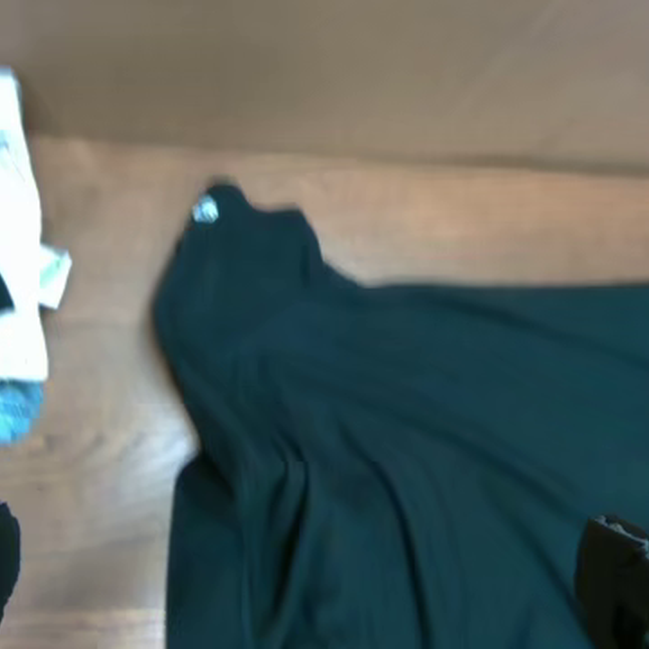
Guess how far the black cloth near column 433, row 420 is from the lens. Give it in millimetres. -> The camera sees the black cloth near column 433, row 420 at a depth of 500 millimeters.
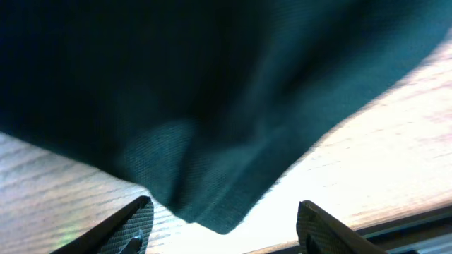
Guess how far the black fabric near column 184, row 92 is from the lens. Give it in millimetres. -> The camera sees the black fabric near column 184, row 92 at a depth of 78 millimeters.
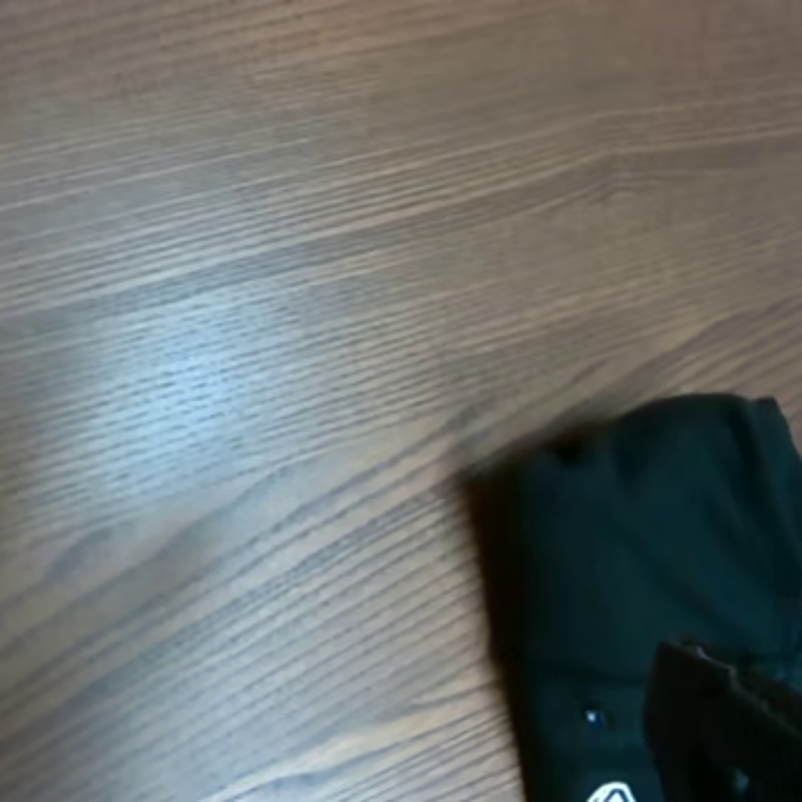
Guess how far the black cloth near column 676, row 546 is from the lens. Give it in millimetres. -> The camera sees the black cloth near column 676, row 546 at a depth of 319 millimeters.
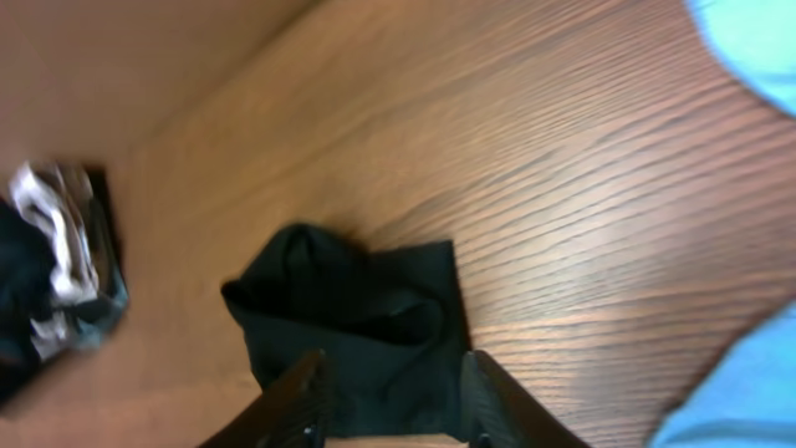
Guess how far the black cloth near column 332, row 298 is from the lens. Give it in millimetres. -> The camera sees the black cloth near column 332, row 298 at a depth of 370 millimeters.
